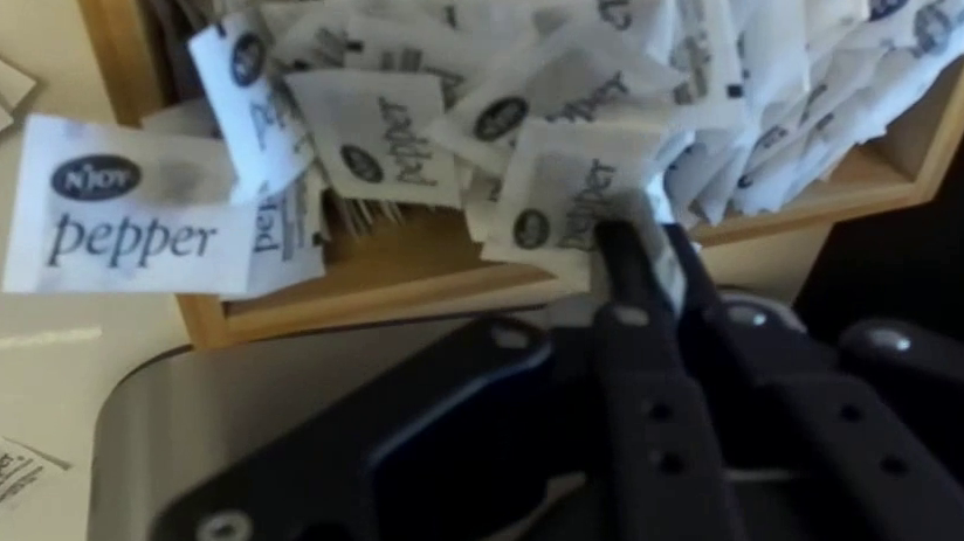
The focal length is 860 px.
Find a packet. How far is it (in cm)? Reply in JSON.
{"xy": [126, 226], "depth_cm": 13.5}
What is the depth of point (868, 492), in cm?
8.3
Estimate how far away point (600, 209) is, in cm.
15.7
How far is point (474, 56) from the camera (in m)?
0.136
